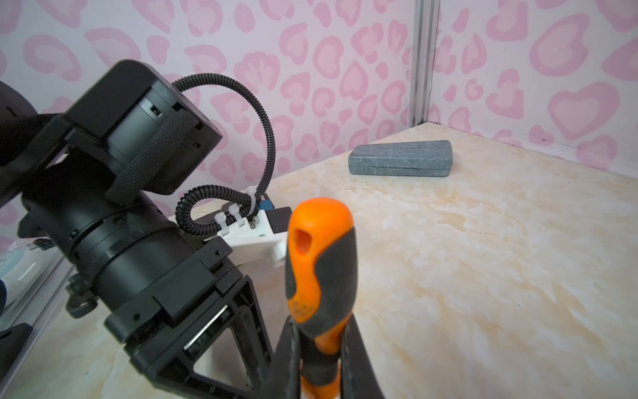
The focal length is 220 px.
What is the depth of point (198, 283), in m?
0.12
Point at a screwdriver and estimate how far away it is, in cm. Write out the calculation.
Location: (313, 313)
Opposite edges: (287, 298), (354, 298)
Span in the image = 354 - 287 = 67 px
Actual span ≈ 2.0 cm
Depth = focal length × actual span / span in the image = 220 × 2.0 / 67 = 6.6 cm
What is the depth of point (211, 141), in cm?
15.5
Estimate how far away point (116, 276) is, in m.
0.12
